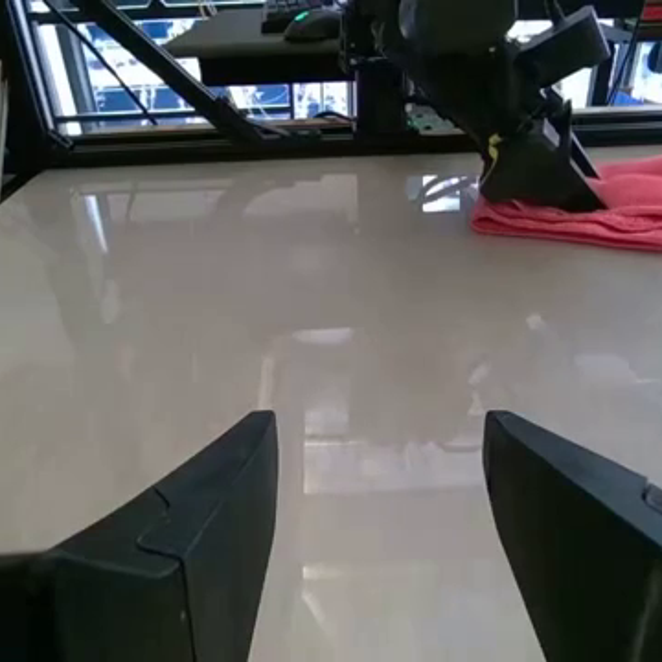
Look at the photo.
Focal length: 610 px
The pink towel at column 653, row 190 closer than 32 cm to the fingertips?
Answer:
No
